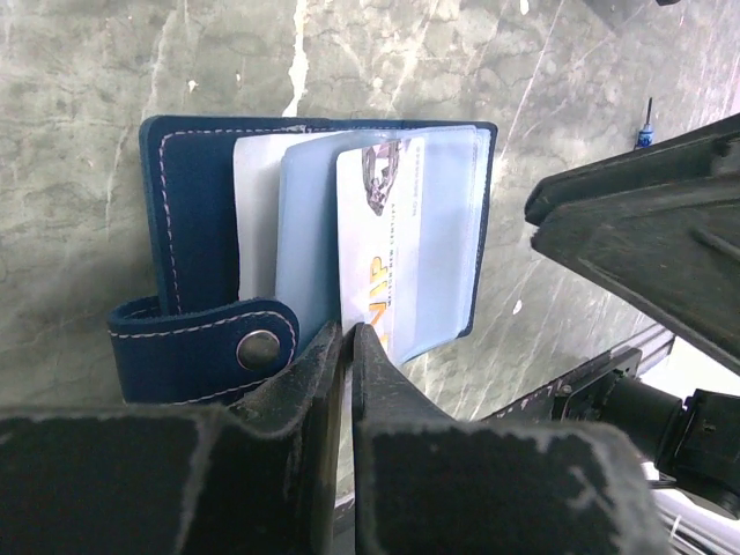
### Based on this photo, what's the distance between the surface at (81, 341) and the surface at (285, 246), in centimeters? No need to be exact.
6 centimetres

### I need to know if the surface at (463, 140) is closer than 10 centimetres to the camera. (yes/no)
no

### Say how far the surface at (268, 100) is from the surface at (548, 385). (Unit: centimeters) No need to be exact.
31 centimetres

